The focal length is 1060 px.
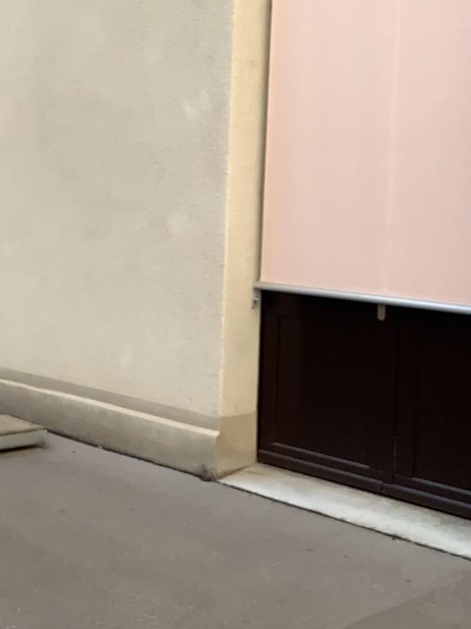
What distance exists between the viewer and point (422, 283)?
15.8 ft

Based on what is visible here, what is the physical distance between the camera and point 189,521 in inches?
185

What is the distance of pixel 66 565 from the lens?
4062 millimetres

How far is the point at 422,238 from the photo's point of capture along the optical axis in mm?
4846

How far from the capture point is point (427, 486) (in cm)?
495

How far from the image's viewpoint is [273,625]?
3625mm

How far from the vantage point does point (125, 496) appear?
501cm

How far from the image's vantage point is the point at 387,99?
4918 millimetres

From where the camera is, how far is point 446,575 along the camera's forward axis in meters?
4.21
